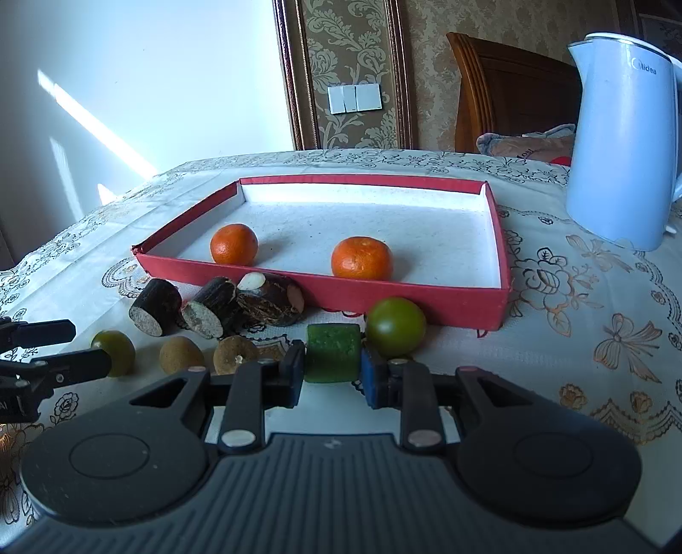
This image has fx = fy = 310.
The point at (232, 78) lies at roughly 81.5 cm from the camera.
Of the point at (184, 133) and the point at (501, 272), the one in front from the camera's view is the point at (501, 272).
The estimated depth of the point at (99, 147) from the camera is 78.0 cm.
Relative to the camera, the point at (336, 154) sits at a depth of 60.8 cm.
The point at (546, 314) has a depth from the camera of 18.5 cm.
The distance between the lens and the point at (130, 82) is 72.2 cm.
